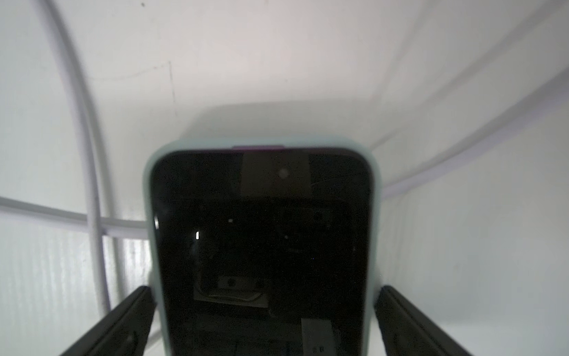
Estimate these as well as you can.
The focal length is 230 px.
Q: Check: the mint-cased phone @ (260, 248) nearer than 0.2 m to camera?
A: yep
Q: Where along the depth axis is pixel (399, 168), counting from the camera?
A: 0.092 m
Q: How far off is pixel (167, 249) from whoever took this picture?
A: 0.079 m
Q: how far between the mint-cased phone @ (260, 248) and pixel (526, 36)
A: 0.115 m
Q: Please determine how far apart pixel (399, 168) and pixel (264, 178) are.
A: 0.053 m
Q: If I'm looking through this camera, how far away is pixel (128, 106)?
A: 0.078 m
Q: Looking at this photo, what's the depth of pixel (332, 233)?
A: 0.082 m
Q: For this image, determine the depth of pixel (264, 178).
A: 0.077 m
